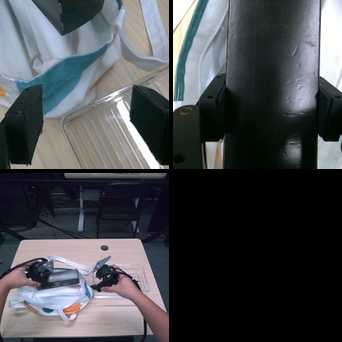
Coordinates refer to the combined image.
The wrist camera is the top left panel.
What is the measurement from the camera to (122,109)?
23.8cm

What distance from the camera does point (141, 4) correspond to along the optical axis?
0.974 ft

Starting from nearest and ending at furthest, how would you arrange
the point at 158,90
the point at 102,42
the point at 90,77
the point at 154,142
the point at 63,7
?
the point at 154,142, the point at 63,7, the point at 90,77, the point at 102,42, the point at 158,90

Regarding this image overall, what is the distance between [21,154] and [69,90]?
11.3cm

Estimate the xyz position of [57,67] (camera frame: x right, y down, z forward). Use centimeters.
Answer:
(-2.4, -1.5, 15.0)

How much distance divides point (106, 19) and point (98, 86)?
0.087 m

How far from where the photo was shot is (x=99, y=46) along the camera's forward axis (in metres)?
0.216

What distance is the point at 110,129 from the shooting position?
0.228m

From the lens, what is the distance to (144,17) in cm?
28.9

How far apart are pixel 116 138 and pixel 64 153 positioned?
0.069m

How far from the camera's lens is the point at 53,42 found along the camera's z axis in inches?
10.05

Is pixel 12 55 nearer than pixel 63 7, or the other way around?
pixel 63 7

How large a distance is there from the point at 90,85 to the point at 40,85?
0.102 m

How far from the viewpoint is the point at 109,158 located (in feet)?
0.713

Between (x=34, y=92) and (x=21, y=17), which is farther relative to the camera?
(x=21, y=17)

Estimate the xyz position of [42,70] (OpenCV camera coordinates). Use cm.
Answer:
(-4.7, -1.5, 19.0)

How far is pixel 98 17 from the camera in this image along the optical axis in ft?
0.754
